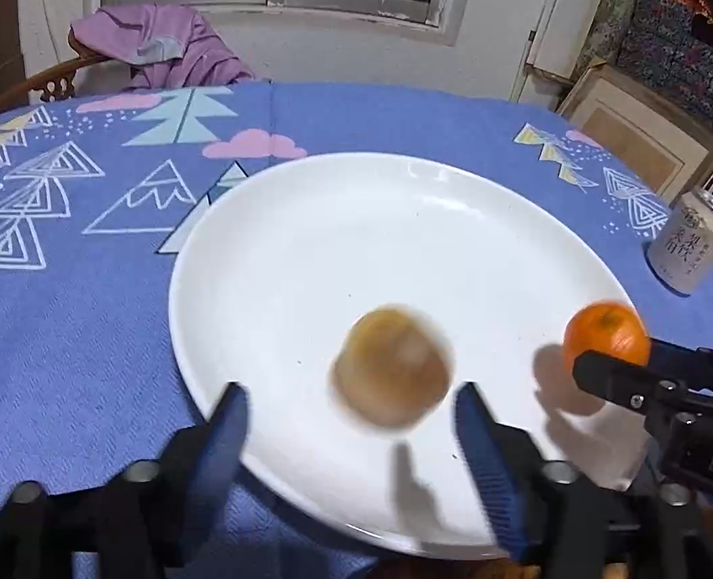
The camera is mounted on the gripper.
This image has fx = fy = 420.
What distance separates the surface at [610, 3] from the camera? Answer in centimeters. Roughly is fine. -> Depth: 104 cm.
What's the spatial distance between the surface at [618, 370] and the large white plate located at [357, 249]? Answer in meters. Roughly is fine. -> It comes to 0.16 m.
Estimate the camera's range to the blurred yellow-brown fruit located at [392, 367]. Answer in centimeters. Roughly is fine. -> The blurred yellow-brown fruit located at [392, 367] sits about 14 cm away.
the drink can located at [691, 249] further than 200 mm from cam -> Yes
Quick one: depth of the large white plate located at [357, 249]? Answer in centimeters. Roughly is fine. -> The camera is 25 cm from the large white plate located at [357, 249].
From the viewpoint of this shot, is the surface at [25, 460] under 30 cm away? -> Yes
